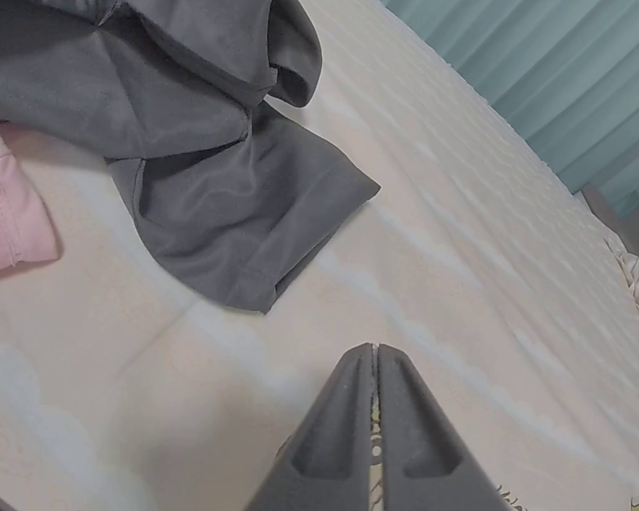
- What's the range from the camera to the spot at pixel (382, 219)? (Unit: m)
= 0.243
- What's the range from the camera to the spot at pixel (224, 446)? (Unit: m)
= 0.124
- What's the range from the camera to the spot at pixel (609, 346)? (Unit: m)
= 0.370
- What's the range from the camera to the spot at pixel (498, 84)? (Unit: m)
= 0.997
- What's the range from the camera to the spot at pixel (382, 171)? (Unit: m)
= 0.274
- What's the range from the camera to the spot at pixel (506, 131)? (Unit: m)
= 0.718
